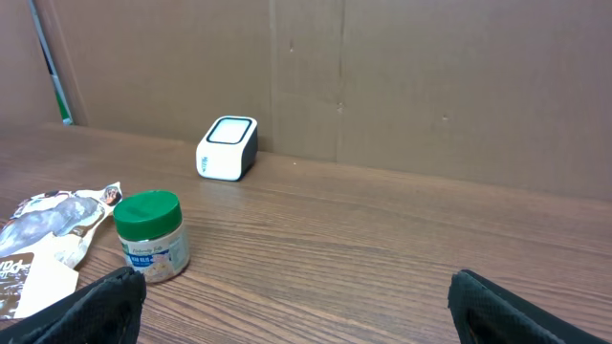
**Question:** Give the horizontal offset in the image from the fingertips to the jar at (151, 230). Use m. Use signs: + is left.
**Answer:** +0.154

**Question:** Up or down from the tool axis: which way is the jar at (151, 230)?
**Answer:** down

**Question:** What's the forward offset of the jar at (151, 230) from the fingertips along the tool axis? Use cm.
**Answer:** 18.4

